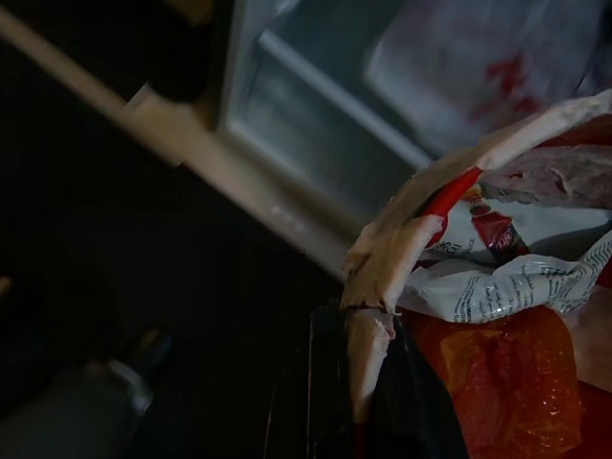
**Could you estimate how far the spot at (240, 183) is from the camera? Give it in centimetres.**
It's 78.7 centimetres away.

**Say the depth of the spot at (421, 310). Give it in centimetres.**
11.4 centimetres or so.

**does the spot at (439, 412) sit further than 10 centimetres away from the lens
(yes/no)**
No.

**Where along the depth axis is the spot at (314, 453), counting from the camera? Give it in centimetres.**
About 6.4 centimetres from the camera.

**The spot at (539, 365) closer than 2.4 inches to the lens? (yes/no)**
No.

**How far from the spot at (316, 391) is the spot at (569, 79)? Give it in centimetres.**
Roughly 51.3 centimetres in a straight line.

